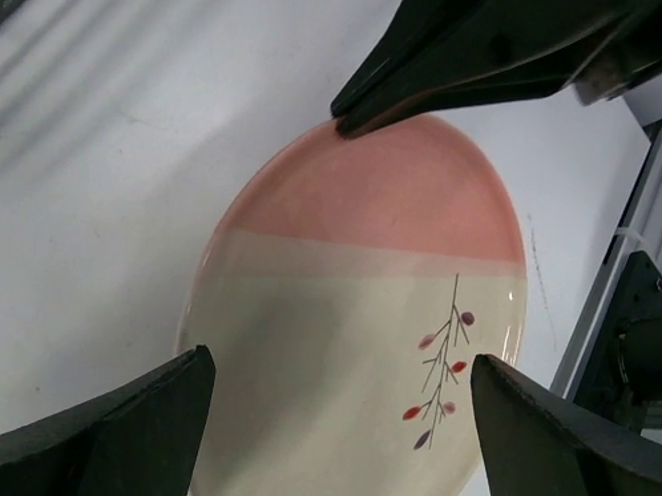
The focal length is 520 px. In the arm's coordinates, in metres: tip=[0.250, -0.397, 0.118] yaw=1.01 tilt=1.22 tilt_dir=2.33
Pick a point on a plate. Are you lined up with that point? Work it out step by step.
Plate: at (360, 270)
Going straight down, the gripper lands at: (259, 380)
Gap right in the image ≈ 0.040 m
Gap up in the image ≈ 0.049 m
Image right, in the arm's axes = (cos(yaw), sin(yaw)) = (cos(1.01), sin(1.01)) = (0.532, 0.847)
Image up, in the arm's axes = (-sin(yaw), cos(yaw)) = (-0.847, 0.532)
Move = gap right * image right + gap up * image up = 0.040 * (0.532, 0.847) + 0.049 * (-0.847, 0.532) = (-0.020, 0.060) m
New position = tip + move = (0.250, -0.397) + (-0.020, 0.060) = (0.230, -0.337) m
Distance to move = sqrt((-0.020)^2 + 0.060^2) = 0.063 m
Lined up (within 0.02 m)? 0.063 >= 0.02, so no
